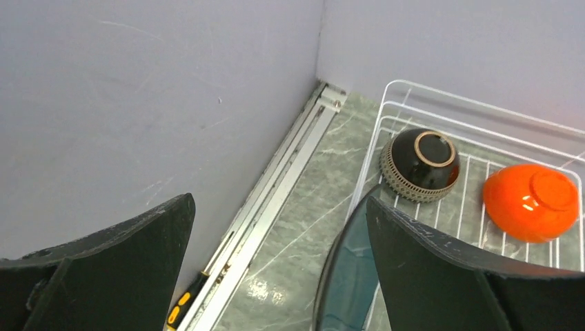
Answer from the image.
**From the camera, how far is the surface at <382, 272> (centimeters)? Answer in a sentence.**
Measured from the camera, the surface at <382, 272> is 12.0 centimeters away.

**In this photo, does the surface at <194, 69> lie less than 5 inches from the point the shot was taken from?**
no

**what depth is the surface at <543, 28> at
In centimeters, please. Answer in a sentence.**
The surface at <543, 28> sits 31.3 centimeters from the camera.

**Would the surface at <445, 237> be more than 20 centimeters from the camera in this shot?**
no

